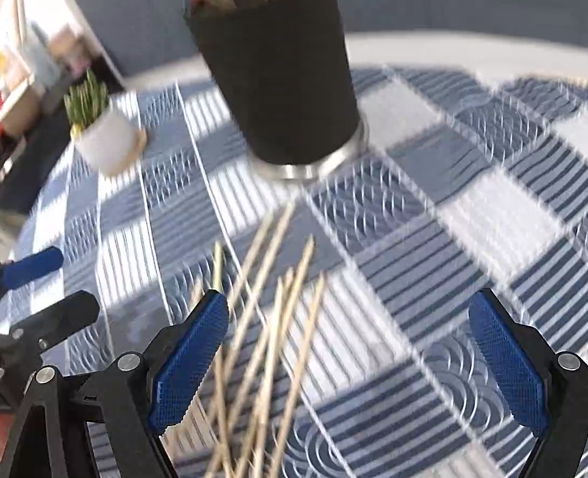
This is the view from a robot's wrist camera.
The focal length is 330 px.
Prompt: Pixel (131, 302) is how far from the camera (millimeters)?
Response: 277 mm.

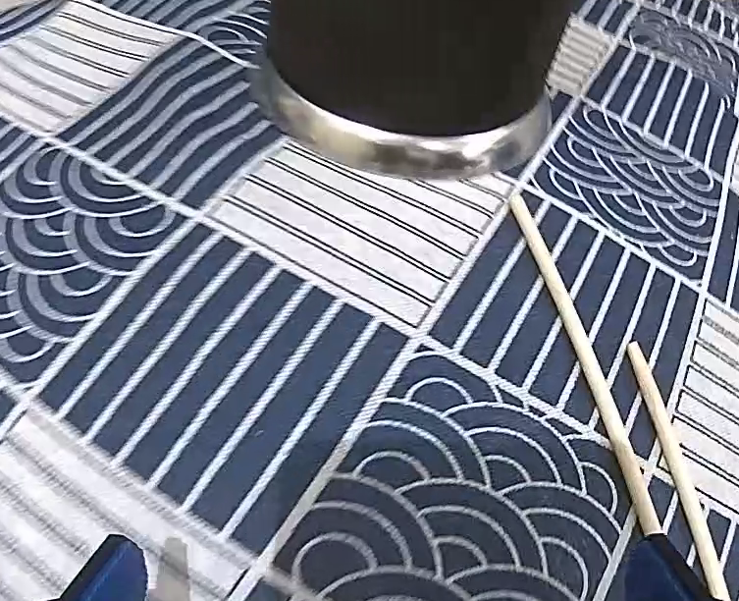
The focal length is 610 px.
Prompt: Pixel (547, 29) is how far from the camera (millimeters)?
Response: 173 mm.

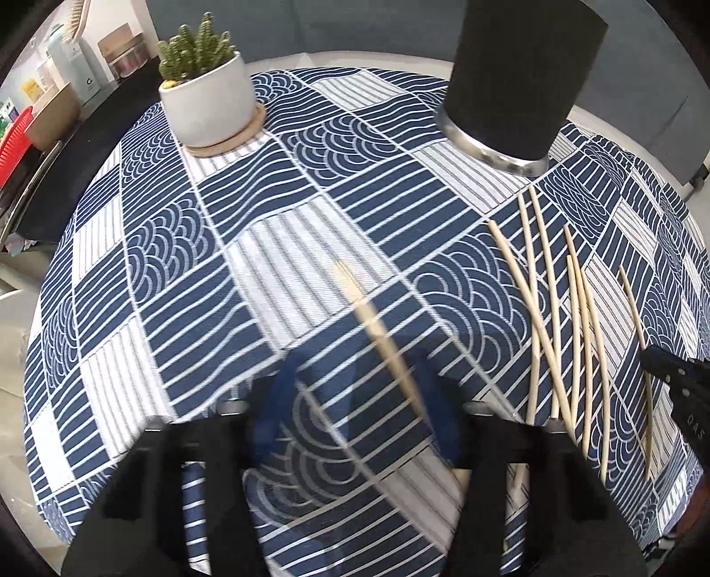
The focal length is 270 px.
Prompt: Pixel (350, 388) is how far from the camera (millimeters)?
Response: 121 mm.

